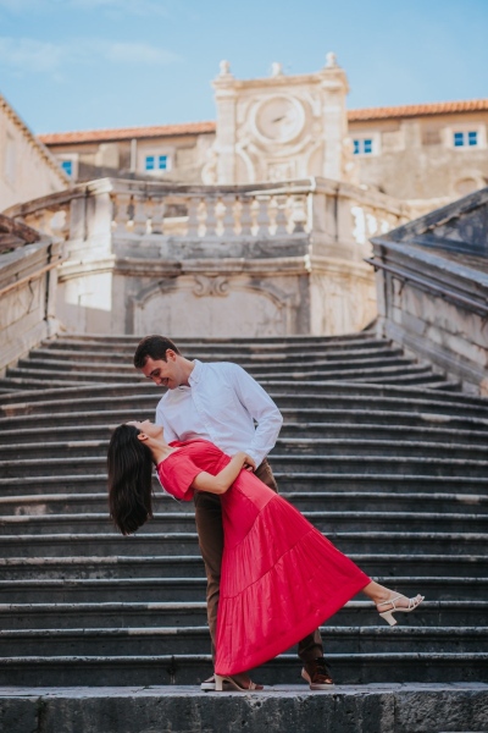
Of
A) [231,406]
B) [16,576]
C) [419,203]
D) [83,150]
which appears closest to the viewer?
[231,406]

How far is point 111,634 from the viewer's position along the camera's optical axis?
593 cm

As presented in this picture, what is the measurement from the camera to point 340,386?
9.91 m

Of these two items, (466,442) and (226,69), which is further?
(226,69)

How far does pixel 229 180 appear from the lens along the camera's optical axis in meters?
34.9

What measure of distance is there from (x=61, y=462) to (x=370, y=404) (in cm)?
269

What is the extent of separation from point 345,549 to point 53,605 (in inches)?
70.5

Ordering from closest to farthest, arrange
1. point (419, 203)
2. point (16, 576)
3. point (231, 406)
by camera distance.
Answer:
point (231, 406) → point (16, 576) → point (419, 203)

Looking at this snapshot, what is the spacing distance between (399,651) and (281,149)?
3089cm

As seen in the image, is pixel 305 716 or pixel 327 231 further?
pixel 327 231

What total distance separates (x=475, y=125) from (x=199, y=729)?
139ft

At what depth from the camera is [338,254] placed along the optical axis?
17141 mm

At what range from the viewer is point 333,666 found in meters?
5.71

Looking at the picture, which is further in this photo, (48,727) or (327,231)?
(327,231)

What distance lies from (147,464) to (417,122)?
41633mm

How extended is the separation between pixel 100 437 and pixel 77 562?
7.16ft

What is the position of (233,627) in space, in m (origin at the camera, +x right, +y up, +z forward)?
(-0.04, -1.00, 4.43)

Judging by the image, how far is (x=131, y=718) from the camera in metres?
4.03

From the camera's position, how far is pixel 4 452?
864 cm

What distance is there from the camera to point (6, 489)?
7.99 m

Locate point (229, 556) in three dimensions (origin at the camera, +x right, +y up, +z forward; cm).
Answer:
(-6, -75, 457)

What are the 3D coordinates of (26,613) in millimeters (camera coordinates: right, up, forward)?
(-1182, -1341, 6230)

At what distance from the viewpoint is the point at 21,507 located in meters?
7.59
